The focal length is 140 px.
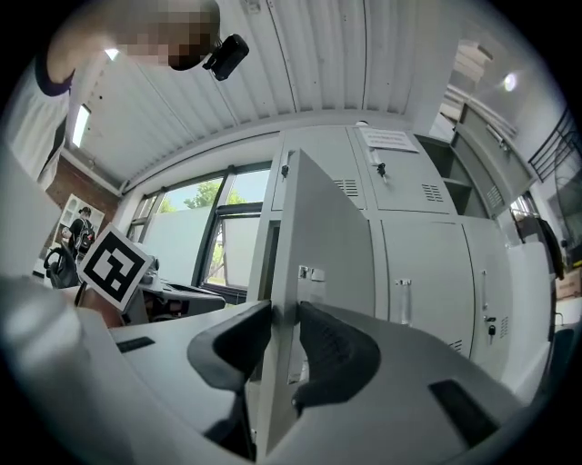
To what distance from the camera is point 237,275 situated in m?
1.31

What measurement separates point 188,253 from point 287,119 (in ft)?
5.96

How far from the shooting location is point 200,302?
0.16 metres

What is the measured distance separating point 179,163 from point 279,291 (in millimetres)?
2479

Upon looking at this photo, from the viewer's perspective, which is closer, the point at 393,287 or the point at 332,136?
the point at 393,287

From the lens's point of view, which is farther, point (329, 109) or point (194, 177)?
point (194, 177)

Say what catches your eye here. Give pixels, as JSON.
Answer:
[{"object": "open locker door", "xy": [314, 228]}]

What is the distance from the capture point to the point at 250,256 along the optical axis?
132.3 cm

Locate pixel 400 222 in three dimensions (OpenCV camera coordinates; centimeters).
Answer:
(28.5, -3.3, 29.2)

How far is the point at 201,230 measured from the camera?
1419 mm

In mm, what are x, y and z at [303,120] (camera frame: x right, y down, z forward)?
(149, -1156, 1142)

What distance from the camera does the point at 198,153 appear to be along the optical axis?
4.951 ft

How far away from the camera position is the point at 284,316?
10.1cm

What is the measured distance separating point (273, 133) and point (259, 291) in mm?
1567

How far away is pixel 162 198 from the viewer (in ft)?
6.40

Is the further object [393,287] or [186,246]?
[186,246]

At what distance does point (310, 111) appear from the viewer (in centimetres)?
117.4

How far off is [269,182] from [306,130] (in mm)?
323
